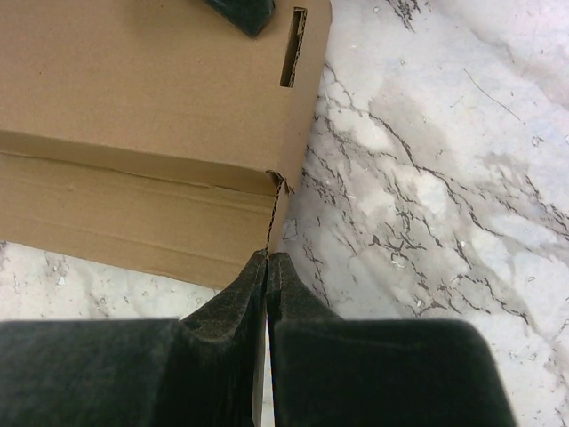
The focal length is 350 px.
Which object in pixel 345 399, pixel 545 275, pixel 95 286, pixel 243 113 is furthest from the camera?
pixel 95 286

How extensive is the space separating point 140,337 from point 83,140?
12.4 centimetres

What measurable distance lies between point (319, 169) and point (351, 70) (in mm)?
52

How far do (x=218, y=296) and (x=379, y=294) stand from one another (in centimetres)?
10.2

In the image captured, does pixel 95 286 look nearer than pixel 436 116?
No

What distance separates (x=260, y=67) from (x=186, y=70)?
28 mm

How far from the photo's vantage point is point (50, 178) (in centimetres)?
18.3

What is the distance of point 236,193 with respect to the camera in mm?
168

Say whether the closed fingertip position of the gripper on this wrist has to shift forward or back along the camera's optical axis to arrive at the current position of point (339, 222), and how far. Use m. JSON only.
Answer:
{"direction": "forward", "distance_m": 0.026}

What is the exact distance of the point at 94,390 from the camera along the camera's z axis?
1.19 inches

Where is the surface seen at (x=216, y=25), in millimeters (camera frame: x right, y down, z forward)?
(-26, -70, 127)

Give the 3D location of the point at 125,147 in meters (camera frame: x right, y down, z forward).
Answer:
(-0.059, -0.025, 0.129)

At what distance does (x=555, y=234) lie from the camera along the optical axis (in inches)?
6.26

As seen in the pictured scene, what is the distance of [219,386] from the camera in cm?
5.0

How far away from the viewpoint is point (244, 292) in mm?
97

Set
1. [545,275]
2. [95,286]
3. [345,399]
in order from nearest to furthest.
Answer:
[345,399] → [545,275] → [95,286]

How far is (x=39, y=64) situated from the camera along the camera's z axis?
0.138 meters

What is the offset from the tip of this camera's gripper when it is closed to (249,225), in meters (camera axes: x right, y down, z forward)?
(-0.011, -0.013, 0.017)

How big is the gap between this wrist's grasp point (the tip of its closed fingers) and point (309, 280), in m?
0.037

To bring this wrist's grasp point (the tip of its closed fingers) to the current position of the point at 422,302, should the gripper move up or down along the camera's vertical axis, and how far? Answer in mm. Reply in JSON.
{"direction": "down", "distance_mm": 24}

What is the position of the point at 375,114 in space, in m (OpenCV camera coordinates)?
(0.044, -0.050, 0.173)

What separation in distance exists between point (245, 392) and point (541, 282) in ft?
0.521

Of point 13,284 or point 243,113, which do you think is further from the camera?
point 13,284

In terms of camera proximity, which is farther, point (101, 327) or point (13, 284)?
point (13, 284)

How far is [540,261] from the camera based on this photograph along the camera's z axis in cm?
16.0

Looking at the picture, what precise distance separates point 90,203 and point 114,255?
0.099 ft

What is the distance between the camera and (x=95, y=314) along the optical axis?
198 mm
